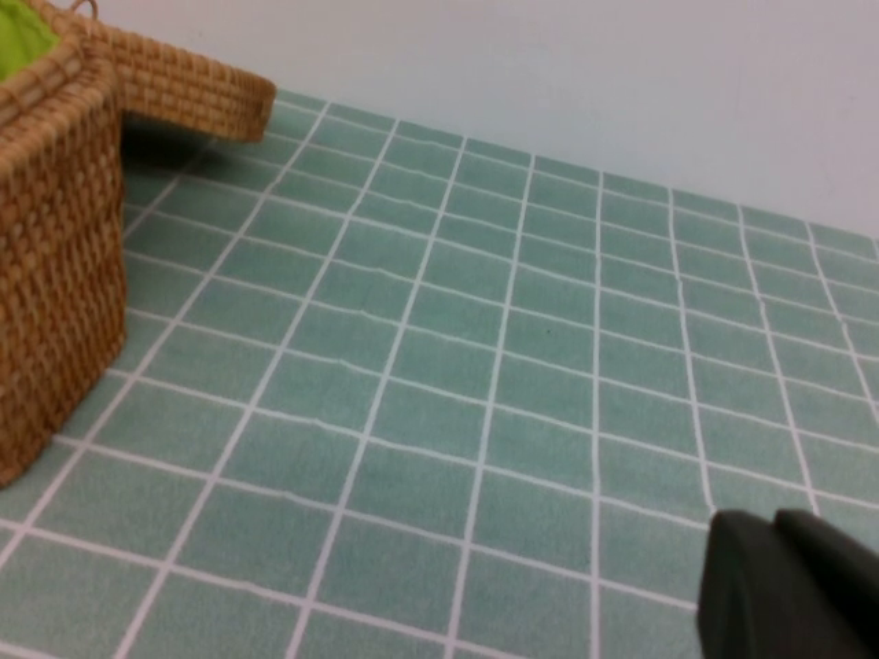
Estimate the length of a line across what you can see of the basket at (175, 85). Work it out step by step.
Actual size ~ 3.5 cm
Edge pixels: (143, 115), (175, 47)
Size in pixels = sqrt((175 - 143)**2 + (115 - 47)**2) = 75 px
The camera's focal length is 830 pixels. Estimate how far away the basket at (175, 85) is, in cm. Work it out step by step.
Distance from the camera = focal length * actual size / size in pixels = 830 * 3.5 / 75 = 38.7 cm
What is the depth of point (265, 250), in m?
0.442
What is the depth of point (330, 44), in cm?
56.5
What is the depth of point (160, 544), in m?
0.298
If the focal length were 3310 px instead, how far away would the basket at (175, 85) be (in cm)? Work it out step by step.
Distance from the camera = focal length * actual size / size in pixels = 3310 * 3.5 / 75 = 154.5 cm
